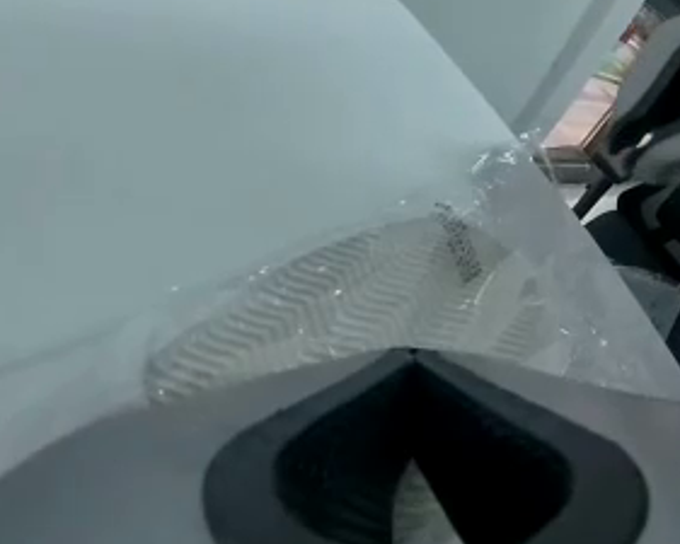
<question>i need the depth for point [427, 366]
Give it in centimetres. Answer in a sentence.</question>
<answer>The distance from the camera to point [427, 366] is 10.1 cm.</answer>
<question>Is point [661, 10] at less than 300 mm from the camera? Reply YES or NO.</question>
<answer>NO</answer>
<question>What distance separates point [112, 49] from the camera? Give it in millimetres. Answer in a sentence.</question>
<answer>Along the camera's viewing axis, point [112, 49] is 195 mm out.</answer>
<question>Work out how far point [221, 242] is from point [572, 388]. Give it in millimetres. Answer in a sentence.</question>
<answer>The distance of point [221, 242] from point [572, 388] is about 134 mm.</answer>
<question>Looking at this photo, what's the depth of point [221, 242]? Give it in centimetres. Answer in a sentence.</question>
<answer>Point [221, 242] lies at roughly 15.3 cm from the camera.</answer>
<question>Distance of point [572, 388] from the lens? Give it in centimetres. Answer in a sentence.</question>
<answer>Along the camera's viewing axis, point [572, 388] is 7.7 cm out.</answer>
